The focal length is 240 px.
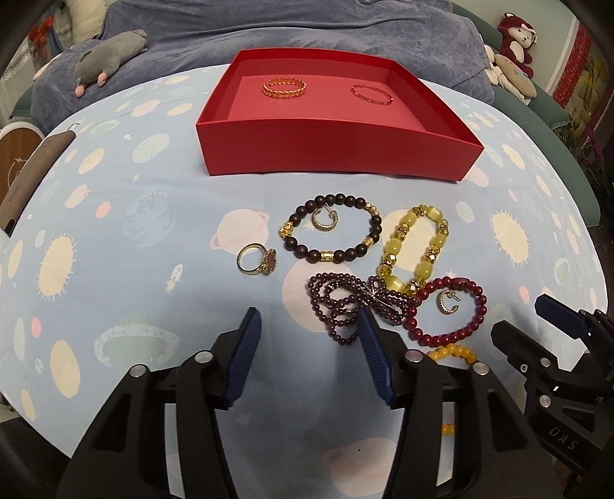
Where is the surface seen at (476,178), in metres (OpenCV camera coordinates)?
(0.194, -0.082, 0.213)

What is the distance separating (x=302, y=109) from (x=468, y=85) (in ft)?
3.531

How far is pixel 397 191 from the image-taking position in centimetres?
18.6

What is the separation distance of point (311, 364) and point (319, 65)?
0.377 meters

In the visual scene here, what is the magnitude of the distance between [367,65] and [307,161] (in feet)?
0.861

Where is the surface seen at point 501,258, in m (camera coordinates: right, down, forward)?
(0.181, 0.008, 0.165)

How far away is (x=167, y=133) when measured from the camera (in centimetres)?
20.5

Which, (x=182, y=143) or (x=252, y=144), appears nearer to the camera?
(x=252, y=144)

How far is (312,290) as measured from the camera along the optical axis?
13.1cm

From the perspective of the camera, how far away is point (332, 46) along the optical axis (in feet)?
1.999

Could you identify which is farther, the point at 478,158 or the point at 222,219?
the point at 478,158

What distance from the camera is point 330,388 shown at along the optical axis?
110mm

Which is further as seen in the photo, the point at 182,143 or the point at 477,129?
the point at 477,129

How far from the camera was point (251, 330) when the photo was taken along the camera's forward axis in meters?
0.101

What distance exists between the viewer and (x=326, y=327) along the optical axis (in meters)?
0.126

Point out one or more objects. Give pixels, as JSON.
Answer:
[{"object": "thin red bangle", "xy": [371, 93]}, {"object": "purple bead strand", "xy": [345, 306]}, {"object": "blue cover", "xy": [288, 30]}, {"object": "grey plush", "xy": [111, 63]}, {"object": "gold chain bangle", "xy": [284, 86]}, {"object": "red bead bracelet", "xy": [480, 311]}]

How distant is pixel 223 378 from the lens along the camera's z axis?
68 millimetres

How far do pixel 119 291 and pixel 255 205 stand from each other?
11.9cm
